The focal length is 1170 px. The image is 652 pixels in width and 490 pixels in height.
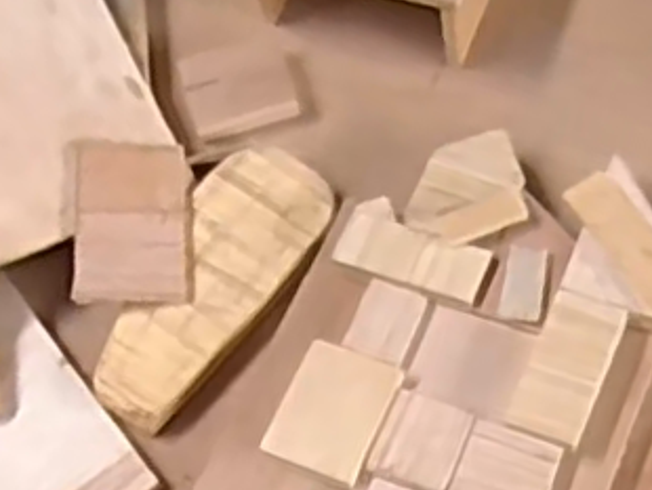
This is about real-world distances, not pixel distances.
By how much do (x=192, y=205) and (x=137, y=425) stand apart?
12.8 cm

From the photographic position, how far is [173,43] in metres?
0.74

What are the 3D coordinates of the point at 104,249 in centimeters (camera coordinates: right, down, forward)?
(-11.7, 0.4, 64.9)

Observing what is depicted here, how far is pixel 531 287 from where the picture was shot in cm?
60.3

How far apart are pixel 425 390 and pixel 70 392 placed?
0.19 m

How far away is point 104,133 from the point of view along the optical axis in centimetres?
68.2

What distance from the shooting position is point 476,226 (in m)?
0.62

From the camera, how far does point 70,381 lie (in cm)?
63.3

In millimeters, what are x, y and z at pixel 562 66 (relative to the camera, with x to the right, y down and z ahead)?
(142, -106, 702)

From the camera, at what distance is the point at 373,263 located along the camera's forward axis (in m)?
0.62

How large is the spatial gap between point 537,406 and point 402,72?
237 millimetres

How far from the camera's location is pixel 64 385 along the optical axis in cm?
63.1

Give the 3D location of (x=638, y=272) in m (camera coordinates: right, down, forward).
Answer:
(0.161, 0.013, 0.593)

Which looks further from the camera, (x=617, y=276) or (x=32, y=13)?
(x=32, y=13)

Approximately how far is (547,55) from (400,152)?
11.0 cm

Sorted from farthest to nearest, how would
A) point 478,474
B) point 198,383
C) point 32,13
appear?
point 32,13 > point 198,383 > point 478,474

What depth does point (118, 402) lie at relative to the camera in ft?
2.04

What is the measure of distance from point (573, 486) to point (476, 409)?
6.2cm

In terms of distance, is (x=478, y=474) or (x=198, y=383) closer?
(x=478, y=474)

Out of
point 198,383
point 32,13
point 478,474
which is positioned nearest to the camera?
point 478,474

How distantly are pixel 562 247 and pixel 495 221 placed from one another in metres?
0.04

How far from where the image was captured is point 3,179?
2.168 ft
